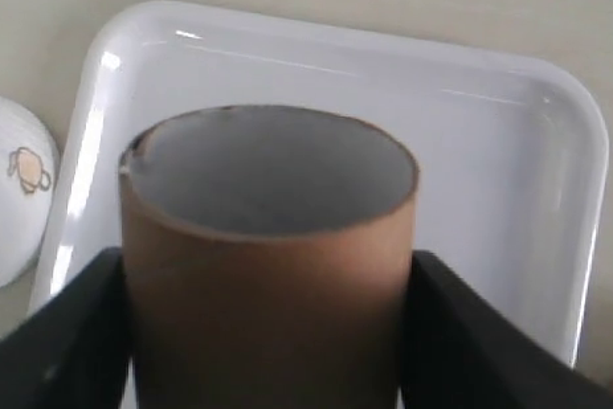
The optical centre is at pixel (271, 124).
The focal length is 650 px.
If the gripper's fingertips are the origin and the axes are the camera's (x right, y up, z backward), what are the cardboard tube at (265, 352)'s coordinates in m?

(0.000, 0.002, 0.035)

